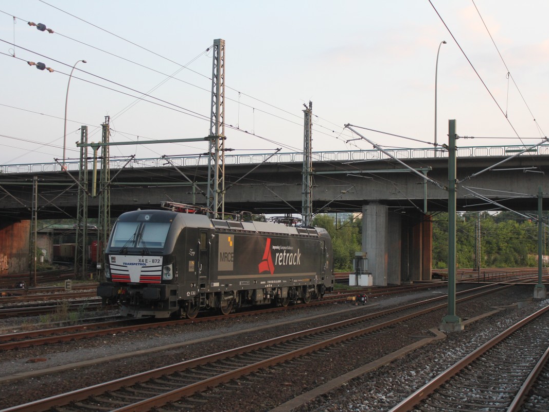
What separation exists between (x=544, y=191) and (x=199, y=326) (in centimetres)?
2952

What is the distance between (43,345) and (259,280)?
31.8 ft

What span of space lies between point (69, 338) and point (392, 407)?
8696mm

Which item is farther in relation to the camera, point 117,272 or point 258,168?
point 258,168

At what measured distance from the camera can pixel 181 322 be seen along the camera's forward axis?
693 inches

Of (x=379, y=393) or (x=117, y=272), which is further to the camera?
(x=117, y=272)

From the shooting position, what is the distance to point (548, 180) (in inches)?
1500

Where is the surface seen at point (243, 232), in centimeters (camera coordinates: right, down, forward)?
(-111, 92, 2069)

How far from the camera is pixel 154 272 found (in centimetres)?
1691

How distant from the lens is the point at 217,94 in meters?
24.9

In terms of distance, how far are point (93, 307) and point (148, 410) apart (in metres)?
14.6

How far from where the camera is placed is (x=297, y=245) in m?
24.6

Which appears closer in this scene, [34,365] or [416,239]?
[34,365]

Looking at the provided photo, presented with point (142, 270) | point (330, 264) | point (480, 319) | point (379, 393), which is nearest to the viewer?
point (379, 393)

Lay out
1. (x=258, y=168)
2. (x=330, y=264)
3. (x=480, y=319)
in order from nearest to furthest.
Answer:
(x=480, y=319)
(x=330, y=264)
(x=258, y=168)

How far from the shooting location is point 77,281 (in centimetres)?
3761

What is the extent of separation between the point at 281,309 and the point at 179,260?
22.8 ft

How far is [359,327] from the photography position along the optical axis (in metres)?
18.0

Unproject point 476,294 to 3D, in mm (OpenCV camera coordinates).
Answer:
(12168, 5355, 34827)

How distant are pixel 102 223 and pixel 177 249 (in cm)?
2948

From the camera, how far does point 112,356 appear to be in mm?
11992

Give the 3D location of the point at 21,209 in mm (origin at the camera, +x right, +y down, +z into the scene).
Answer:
(-21284, 283, 49526)

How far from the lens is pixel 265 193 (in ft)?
146
